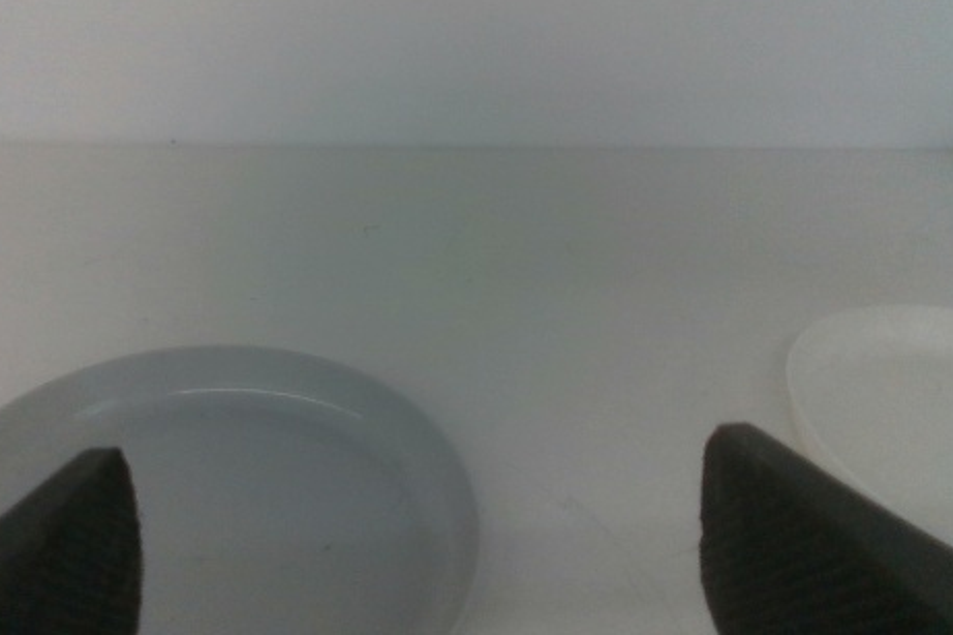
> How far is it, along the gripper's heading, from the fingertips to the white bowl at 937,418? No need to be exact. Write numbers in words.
Twenty-five centimetres.
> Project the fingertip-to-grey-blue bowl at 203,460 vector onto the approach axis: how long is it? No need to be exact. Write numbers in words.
Twenty centimetres.
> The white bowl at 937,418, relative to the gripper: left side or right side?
Right.
